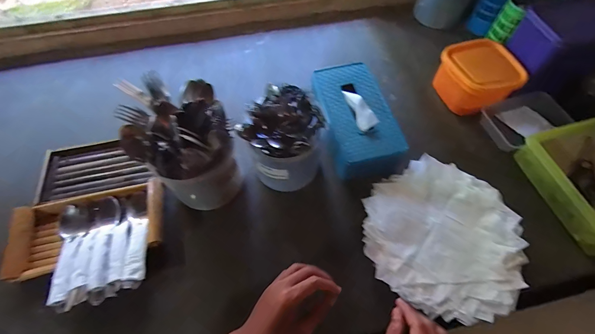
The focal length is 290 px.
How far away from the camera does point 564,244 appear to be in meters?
0.52

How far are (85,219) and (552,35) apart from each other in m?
0.95

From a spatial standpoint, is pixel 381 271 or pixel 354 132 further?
pixel 354 132

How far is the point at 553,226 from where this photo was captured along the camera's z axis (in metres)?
0.54

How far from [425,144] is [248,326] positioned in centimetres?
51.5

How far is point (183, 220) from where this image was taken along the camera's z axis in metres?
0.55

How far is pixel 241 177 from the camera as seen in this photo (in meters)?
0.57

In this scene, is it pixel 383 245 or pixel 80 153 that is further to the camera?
pixel 80 153

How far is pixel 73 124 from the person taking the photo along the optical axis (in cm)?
78.9

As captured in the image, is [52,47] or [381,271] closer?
[381,271]

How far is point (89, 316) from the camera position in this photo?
47.3cm

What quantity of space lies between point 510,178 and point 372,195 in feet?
1.01

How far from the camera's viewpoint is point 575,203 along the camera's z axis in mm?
514

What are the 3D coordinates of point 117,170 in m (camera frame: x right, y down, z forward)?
(-0.371, 0.007, 0.597)

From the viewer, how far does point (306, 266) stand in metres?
0.41

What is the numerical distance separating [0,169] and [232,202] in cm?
68.3

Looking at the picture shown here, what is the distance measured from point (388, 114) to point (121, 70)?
652 mm

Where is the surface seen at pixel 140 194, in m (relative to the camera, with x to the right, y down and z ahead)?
(-0.290, 0.051, 0.537)

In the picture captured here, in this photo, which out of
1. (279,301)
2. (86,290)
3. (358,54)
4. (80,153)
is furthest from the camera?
(358,54)

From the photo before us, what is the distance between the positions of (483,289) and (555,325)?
0.41 m

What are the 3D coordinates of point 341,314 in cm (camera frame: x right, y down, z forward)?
(7.5, 24.8, 48.6)

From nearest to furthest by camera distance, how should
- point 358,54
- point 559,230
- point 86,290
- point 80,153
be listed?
point 86,290 < point 559,230 < point 80,153 < point 358,54

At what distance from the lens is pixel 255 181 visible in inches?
22.13
